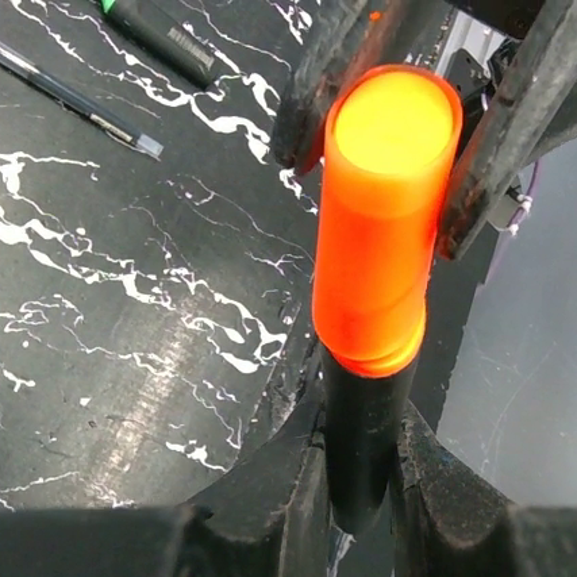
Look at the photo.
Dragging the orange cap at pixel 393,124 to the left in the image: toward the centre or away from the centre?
toward the centre
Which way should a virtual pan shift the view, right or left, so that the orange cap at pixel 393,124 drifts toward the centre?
right
